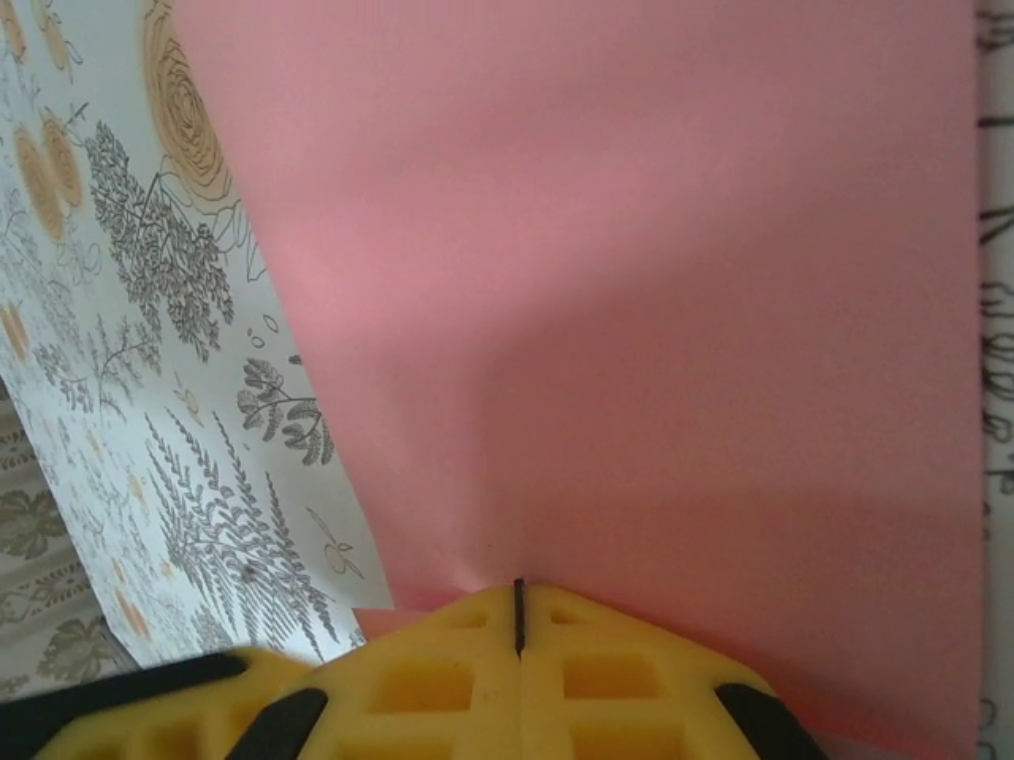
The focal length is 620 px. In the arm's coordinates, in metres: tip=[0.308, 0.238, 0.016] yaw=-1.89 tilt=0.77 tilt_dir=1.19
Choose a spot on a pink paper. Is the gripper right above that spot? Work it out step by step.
Pink paper: pixel (621, 265)
Going straight down, the gripper lands at: (537, 601)
Gap right in the image ≈ 0.012 m
Gap up in the image ≈ 0.055 m
Image right, in the arm's axes = (cos(yaw), sin(yaw)) = (cos(-1.89), sin(-1.89)) = (-0.314, -0.949)
Image up, in the arm's axes = (-sin(yaw), cos(yaw)) = (0.949, -0.314)
Move = gap right * image right + gap up * image up = 0.012 * (-0.314, -0.949) + 0.055 * (0.949, -0.314) = (0.048, -0.029) m
New position = tip + move = (0.308, 0.238) + (0.048, -0.029) = (0.356, 0.209) m
Length of the move = sqrt(0.048^2 + (-0.029)^2) = 0.056 m
Lined up (within 0.02 m)? 0.056 >= 0.02, so no
